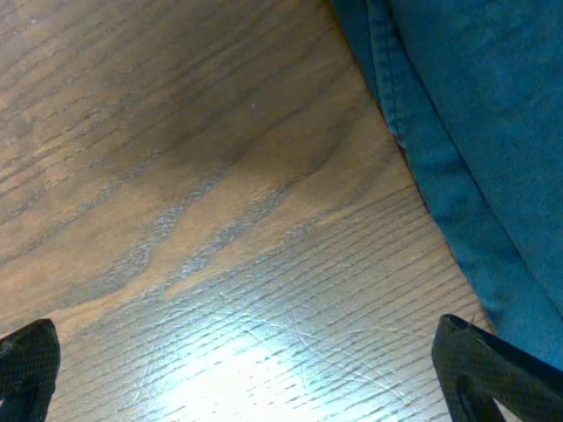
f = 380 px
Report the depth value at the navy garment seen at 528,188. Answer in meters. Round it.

0.17m

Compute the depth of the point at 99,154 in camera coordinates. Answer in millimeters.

169mm

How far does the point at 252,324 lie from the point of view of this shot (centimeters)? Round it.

17cm

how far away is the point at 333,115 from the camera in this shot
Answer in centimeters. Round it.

17cm

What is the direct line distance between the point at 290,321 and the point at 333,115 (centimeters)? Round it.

9cm

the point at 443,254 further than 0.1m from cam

Yes

